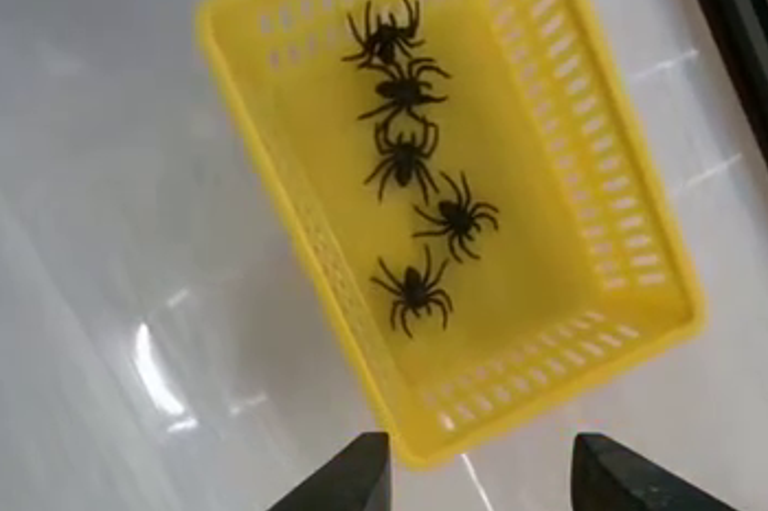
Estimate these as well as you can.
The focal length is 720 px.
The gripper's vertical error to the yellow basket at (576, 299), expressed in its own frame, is 2.2 cm down.
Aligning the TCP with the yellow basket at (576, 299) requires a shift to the right.
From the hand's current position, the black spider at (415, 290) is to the left.
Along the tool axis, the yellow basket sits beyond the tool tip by 17.4 cm.
